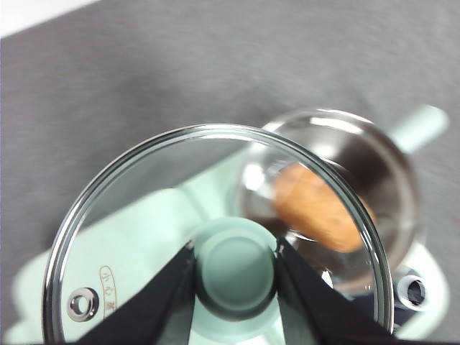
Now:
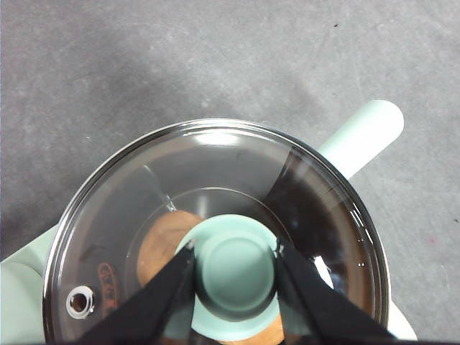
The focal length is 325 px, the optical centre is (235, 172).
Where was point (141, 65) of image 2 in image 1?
[245, 71]
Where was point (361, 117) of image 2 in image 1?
[416, 115]
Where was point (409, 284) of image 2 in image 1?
[437, 250]
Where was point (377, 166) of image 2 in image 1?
[418, 161]
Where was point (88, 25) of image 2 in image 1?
[208, 40]
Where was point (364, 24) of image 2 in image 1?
[413, 53]
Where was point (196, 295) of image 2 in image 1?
moved
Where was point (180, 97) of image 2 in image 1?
[271, 97]
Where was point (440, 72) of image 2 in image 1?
out of view
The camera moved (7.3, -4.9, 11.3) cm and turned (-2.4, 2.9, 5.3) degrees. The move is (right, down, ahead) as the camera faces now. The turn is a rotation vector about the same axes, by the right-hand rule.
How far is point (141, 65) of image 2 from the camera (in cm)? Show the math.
In image 1: (245, 71)
Lens distortion: small
Without the rotation = (245, 71) rotated by (2.4, -2.9, -5.3) degrees = (218, 56)
Shift in x = 218 - 141 = 77 px
Pixels from centre = 218 - 235 = -17 px
Depth = (focal length * move right - pixels from centre * move ahead) / shift = (325 * 7.3 - (-17) * 11.3) / 77 = (2372.5 - (-192.1)) / 77 = 2564.6 / 77 = 33.3 cm
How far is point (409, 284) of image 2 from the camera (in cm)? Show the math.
In image 1: (437, 250)
Lens distortion: small
Without the rotation = (437, 250) rotated by (2.4, -2.9, -5.3) degrees = (419, 216)
Shift in y = 216 - 284 = -68 px
Pixels from centre = 216 - 172 = 44 px
Depth = (focal length * move down - pixels from centre * move ahead) / shift = (325 * (-4.9) - 44 * 11.3) / (-68) = (-1592.5 - 497.2) / (-68) = -2089.7 / (-68) = 30.7 cm
